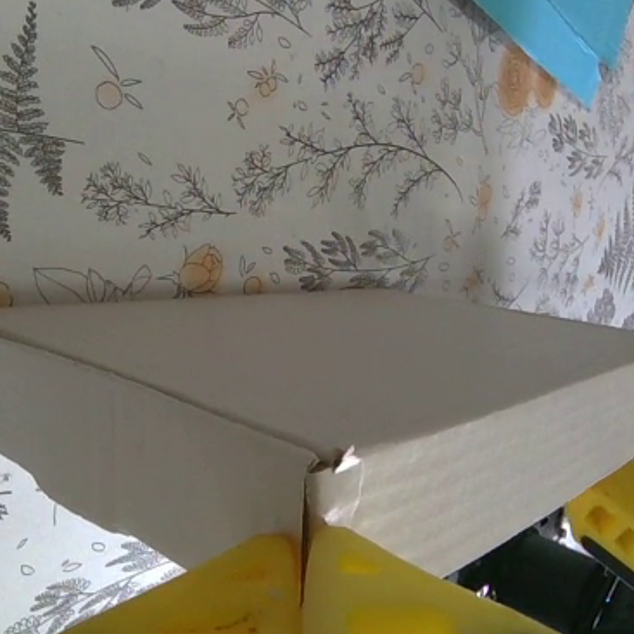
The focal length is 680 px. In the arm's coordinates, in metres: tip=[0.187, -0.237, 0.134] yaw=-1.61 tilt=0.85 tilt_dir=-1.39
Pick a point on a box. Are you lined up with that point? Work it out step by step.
Box: pixel (197, 425)
Spot straight below the gripper: (167, 494)
Offset right in the picture ≈ 0.002 m
Offset up in the picture ≈ 0.014 m
Picture right, in the arm's axes = (cos(yaw), sin(yaw)) = (cos(-1.61), sin(-1.61)) = (-0.039, -0.999)
Picture up, in the arm's axes = (-sin(yaw), cos(yaw)) = (0.999, -0.039)
Move = offset right · picture right + offset up · picture up = 0.002 · (-0.039, -0.999) + 0.014 · (0.999, -0.039) = (0.014, -0.003) m
New position = tip + move = (0.187, -0.237) + (0.014, -0.003) = (0.201, -0.240) m
Length of the move = √(0.014² + (-0.003)²) = 0.014 m
Lined up (within 0.02 m)? 0.014 < 0.02, so yes
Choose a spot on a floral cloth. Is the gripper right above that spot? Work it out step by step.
Floral cloth: pixel (69, 104)
Spot straight below the gripper: (167, 494)
Offset right in the picture ≈ 0.044 m, after correcting for the viewing angle (in raw pixels, the point is left of the landing spot)
Offset up in the picture ≈ 0.066 m
Picture right, in the arm's axes = (cos(yaw), sin(yaw)) = (cos(-1.61), sin(-1.61)) = (-0.039, -0.999)
Picture up, in the arm's axes = (-sin(yaw), cos(yaw)) = (0.999, -0.039)
Move = offset right · picture right + offset up · picture up = 0.044 · (-0.039, -0.999) + 0.066 · (0.999, -0.039) = (0.064, -0.047) m
New position = tip + move = (0.187, -0.237) + (0.064, -0.047) = (0.251, -0.284) m
Length of the move = √(0.064² + (-0.047)²) = 0.079 m
Lined up (within 0.02 m)? 0.079 ≥ 0.02, so no
